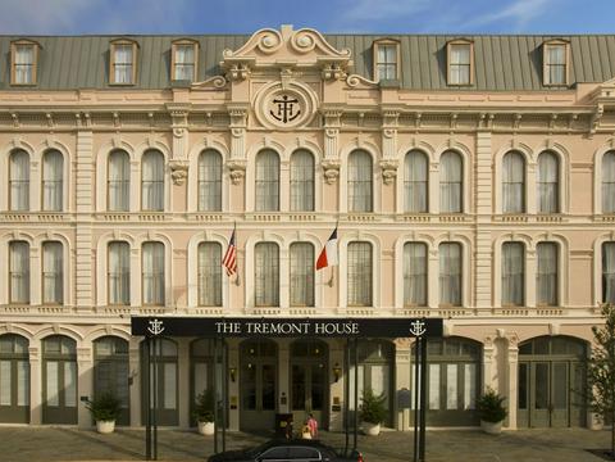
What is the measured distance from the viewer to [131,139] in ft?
75.9

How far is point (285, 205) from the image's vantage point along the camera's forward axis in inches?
904

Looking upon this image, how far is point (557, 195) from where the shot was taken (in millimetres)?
23643

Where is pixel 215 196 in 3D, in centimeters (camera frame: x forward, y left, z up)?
(2321, 360, 133)

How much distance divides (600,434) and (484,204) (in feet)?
31.5

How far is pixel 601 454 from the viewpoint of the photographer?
805 inches

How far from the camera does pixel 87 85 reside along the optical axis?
942 inches

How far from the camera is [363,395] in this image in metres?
22.9

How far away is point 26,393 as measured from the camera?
915 inches

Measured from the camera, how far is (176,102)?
74.0ft

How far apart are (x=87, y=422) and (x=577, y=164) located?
2151 cm

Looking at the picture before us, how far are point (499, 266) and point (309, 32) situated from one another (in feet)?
38.0

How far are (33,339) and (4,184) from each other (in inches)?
244

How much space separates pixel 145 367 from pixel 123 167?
7861mm

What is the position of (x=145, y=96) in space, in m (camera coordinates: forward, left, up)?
(22.92, 6.31, 5.21)

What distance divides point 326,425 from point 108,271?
10416 millimetres

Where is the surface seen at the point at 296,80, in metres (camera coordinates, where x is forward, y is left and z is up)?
(23.05, 0.43, 5.83)

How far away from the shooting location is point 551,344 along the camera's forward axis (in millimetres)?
23697
